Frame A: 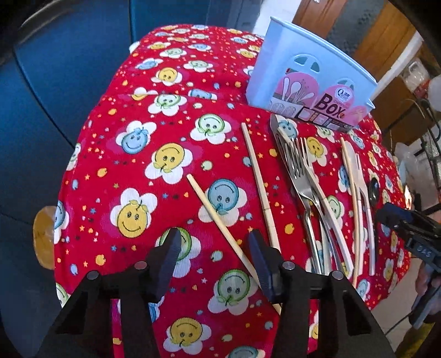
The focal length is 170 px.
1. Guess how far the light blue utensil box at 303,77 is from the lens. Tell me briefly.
It's 5.2 in away.
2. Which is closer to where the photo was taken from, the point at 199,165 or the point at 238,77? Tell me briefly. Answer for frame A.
The point at 199,165, it seems.
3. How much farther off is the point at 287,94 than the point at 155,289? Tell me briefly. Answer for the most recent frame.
It's 3.6 in farther away.
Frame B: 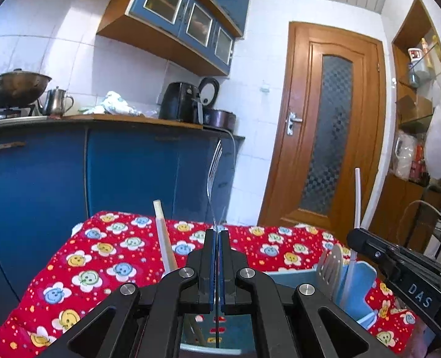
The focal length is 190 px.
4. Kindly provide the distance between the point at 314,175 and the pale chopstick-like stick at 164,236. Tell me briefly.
Just about 56.1 in.
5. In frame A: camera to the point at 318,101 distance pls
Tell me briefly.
Roughly 6.2 in.
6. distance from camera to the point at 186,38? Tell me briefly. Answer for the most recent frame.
Close to 35.6 in.
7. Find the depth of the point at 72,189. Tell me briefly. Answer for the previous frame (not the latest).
Depth: 4.4 in.
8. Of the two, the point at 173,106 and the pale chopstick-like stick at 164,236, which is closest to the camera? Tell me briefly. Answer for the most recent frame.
The pale chopstick-like stick at 164,236 is nearer the lens.
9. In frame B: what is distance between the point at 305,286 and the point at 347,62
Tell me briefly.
The distance is about 66.6 in.
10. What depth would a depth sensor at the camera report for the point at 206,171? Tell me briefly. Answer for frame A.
5.6 in, roughly.
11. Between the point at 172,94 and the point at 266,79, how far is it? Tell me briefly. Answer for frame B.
It comes to 30.9 in.
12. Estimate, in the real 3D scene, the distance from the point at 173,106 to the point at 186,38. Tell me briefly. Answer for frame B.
They're about 18.2 in apart.
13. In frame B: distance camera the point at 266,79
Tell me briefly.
Estimated at 53.9 in.
